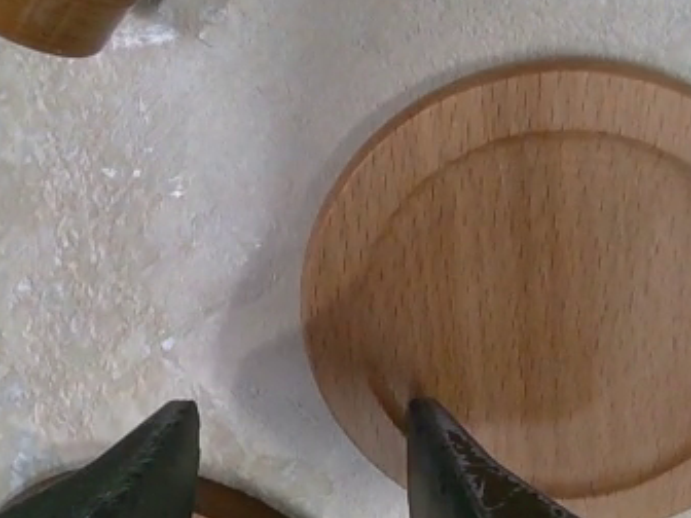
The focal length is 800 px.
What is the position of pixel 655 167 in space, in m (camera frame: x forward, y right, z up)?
(0.126, 0.049, 0.014)

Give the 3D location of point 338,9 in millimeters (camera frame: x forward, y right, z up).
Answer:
(132, -1, 41)

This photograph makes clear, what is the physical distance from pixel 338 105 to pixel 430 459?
0.06 metres

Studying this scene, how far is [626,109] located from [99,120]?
0.09m

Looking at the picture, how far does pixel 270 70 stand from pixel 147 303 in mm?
53

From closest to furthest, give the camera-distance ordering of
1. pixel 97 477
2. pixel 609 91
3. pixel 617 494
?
1. pixel 97 477
2. pixel 609 91
3. pixel 617 494

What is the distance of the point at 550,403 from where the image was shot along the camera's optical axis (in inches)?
5.63

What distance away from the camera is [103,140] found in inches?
5.84

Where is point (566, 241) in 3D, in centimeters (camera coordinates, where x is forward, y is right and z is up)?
(13.3, 3.7, 0.3)

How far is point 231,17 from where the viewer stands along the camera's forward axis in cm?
13.6

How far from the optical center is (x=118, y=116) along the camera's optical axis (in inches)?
5.76

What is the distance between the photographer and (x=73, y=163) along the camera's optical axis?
151mm

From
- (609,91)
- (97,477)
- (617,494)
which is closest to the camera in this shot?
(97,477)

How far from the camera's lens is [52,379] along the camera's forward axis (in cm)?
17.0

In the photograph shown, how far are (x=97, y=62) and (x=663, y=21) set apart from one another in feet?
0.31

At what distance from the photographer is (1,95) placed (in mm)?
149

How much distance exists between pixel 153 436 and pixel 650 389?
0.09 metres

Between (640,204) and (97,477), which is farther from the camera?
(640,204)

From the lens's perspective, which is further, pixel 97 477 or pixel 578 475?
pixel 578 475

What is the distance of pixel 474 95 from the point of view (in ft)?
0.42

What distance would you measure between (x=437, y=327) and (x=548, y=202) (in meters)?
0.03

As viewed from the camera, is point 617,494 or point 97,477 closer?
point 97,477

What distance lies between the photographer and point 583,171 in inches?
5.05
